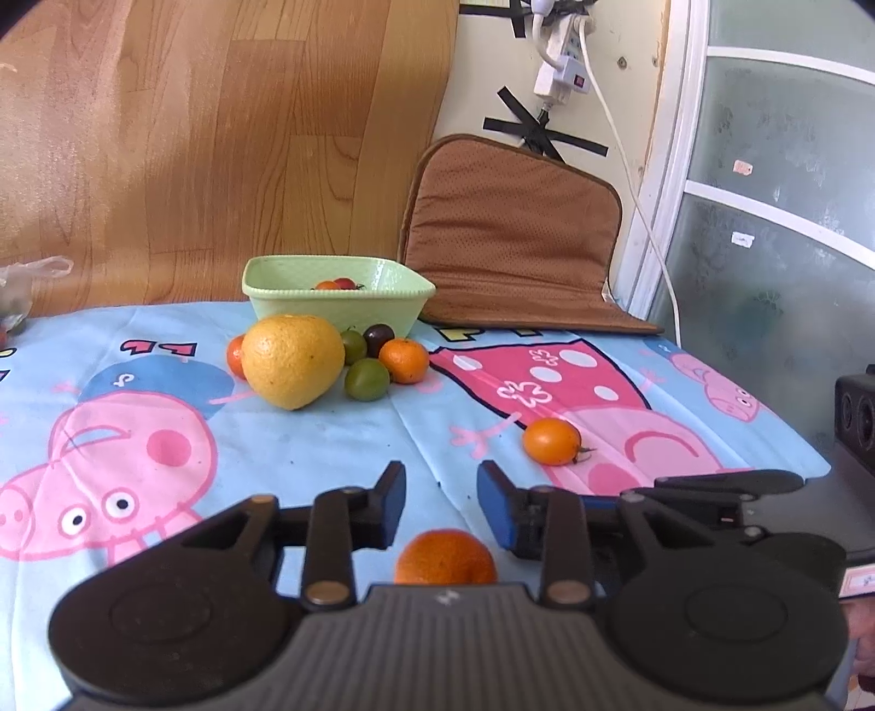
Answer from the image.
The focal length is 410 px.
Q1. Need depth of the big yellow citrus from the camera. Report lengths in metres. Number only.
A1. 0.218

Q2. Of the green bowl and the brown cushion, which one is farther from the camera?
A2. brown cushion

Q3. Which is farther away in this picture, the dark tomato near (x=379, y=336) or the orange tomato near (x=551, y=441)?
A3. dark tomato

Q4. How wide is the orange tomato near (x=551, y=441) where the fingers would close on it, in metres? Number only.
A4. 0.037

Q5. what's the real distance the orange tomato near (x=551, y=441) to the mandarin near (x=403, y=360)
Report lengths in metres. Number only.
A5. 0.120

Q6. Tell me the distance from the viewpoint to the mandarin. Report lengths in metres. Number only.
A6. 0.293

